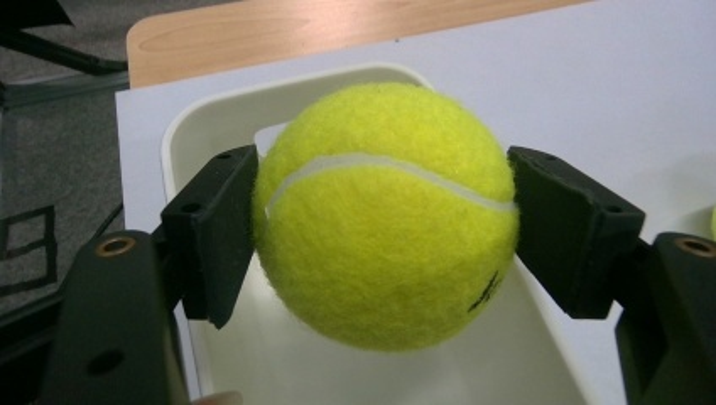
Question: From the camera, how far is pixel (414, 340)?
A: 14.5 centimeters
B: 8.9 centimeters
C: 38.2 centimeters
D: 23.5 centimeters
Answer: B

Question: From where this photo was taken, how far away is pixel (603, 151)?
A: 13.7 centimeters
B: 24.6 centimeters
Answer: B

Question: Work out which of pixel (500, 252) and pixel (330, 61) is closer to the camera.
A: pixel (330, 61)
B: pixel (500, 252)
Answer: B

Question: Estimate how far from the lens pixel (385, 49) is.
A: 27.7 centimeters
B: 55.9 centimeters
Answer: A

